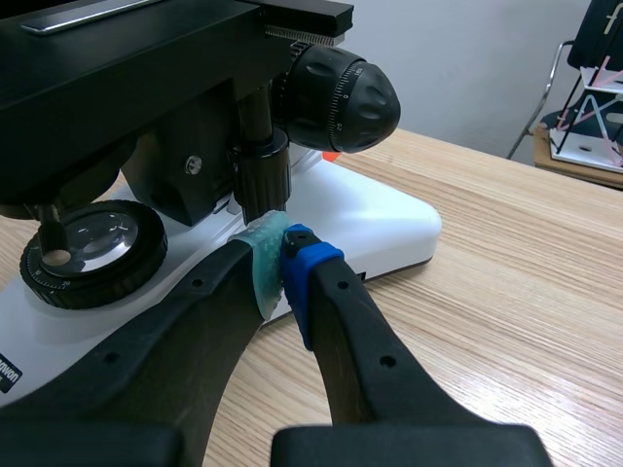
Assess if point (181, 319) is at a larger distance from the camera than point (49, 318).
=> nope
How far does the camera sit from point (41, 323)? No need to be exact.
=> It's about 17 centimeters away.
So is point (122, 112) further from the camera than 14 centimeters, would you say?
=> nope
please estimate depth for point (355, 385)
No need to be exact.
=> 7 centimeters, roughly.
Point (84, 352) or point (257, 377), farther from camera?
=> It would be point (257, 377).
